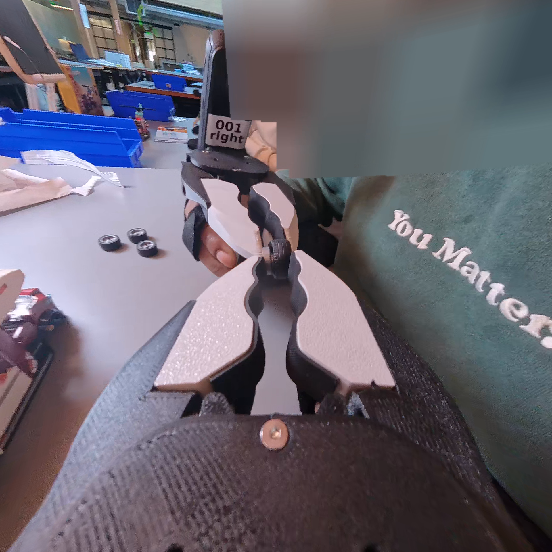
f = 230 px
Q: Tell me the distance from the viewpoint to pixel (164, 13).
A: 4.589 metres from the camera.
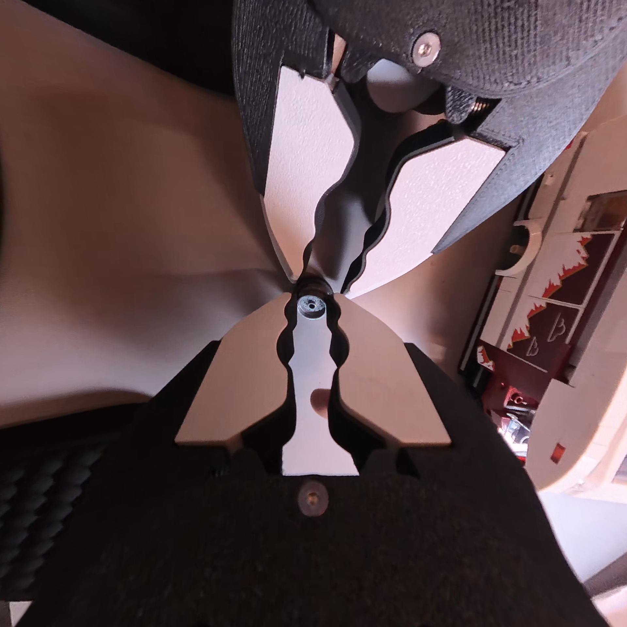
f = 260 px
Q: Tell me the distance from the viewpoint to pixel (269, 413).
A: 0.069 metres from the camera.
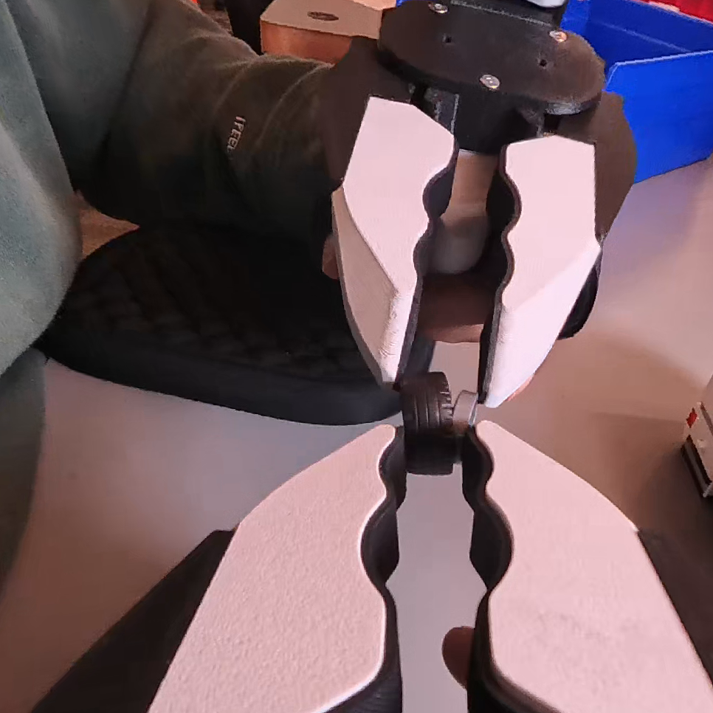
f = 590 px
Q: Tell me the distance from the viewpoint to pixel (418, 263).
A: 0.153 metres from the camera.
